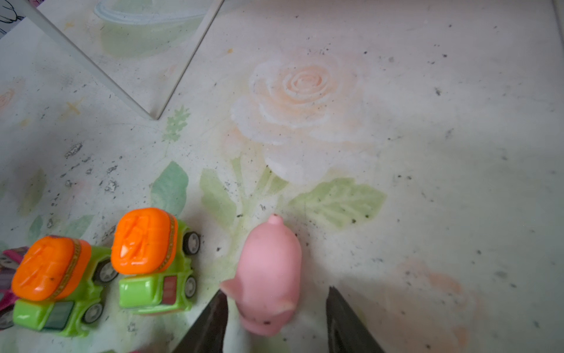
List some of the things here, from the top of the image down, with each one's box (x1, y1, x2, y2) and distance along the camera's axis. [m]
1. green orange toy truck: [111, 208, 200, 314], 0.090 m
2. pink pig toy: [220, 214, 302, 336], 0.084 m
3. green orange toy truck: [12, 236, 118, 337], 0.098 m

